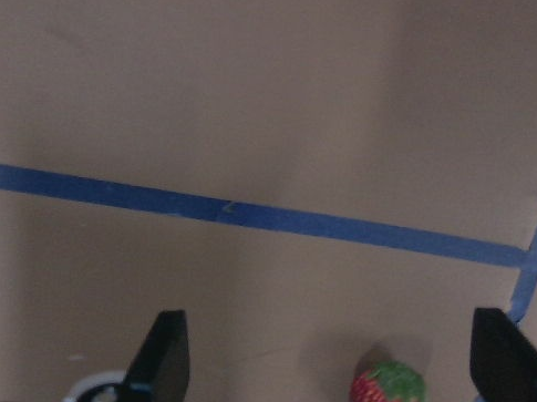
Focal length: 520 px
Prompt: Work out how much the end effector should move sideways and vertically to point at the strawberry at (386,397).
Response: Right by 0.03 m, down by 0.05 m.

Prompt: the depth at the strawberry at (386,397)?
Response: About 0.21 m.

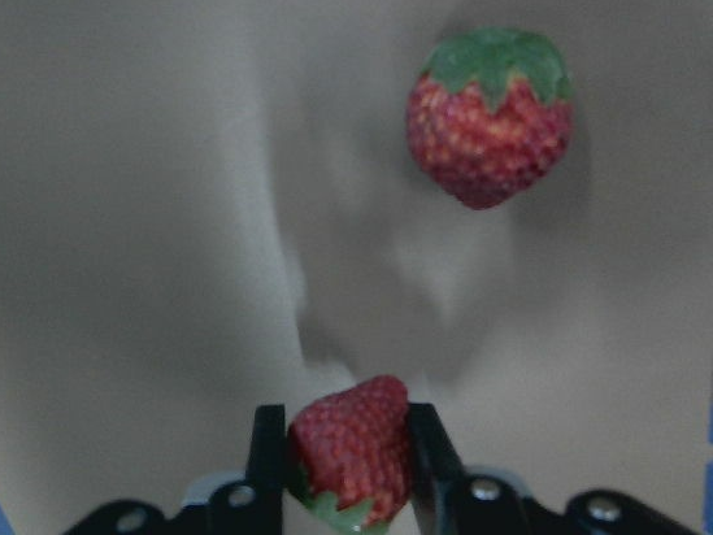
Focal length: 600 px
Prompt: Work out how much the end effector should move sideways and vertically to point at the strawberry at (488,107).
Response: Right by 0.02 m, up by 0.08 m.

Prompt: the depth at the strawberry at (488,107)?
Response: About 0.11 m.

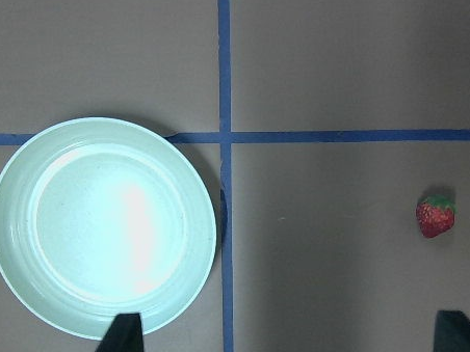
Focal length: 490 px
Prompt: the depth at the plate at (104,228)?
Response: About 0.44 m.

